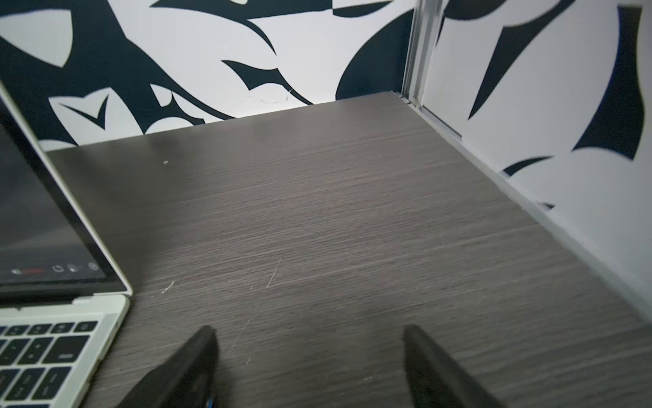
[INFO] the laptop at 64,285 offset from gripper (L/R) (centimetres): left 19.8
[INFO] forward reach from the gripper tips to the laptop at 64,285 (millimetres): 71
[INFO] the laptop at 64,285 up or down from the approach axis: down
